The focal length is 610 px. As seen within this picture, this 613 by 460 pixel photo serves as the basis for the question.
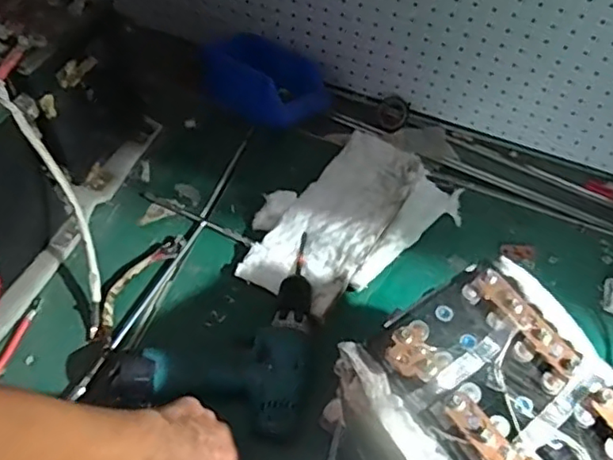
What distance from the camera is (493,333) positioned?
497mm

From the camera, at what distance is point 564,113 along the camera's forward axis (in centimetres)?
85.2

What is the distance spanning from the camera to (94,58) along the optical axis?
721 millimetres

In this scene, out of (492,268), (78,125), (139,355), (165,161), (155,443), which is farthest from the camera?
(165,161)

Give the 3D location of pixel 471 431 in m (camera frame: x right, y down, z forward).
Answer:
(0.120, 0.146, 0.444)

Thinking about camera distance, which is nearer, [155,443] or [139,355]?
[155,443]

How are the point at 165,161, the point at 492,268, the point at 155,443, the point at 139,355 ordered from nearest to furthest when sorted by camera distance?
the point at 155,443
the point at 492,268
the point at 139,355
the point at 165,161

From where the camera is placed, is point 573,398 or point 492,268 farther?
point 492,268

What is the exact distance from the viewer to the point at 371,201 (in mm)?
777

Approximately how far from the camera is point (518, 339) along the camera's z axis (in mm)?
491

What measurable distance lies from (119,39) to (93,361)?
0.388 meters

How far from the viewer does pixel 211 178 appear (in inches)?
32.98

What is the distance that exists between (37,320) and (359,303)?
38.6cm

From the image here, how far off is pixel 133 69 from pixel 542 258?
23.35 inches

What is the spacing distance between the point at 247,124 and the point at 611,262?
528mm

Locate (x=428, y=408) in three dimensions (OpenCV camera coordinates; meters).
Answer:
(0.093, 0.136, 0.466)

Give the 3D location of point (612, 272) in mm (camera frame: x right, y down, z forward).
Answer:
(397, 55, 791)

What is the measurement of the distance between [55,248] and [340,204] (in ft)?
1.192

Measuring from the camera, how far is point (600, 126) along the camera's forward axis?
84.7cm

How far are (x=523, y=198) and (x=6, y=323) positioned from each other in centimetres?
70.3

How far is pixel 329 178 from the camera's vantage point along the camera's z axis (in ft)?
2.617

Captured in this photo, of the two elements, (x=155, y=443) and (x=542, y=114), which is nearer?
(x=155, y=443)

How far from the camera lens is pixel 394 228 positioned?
77.2cm
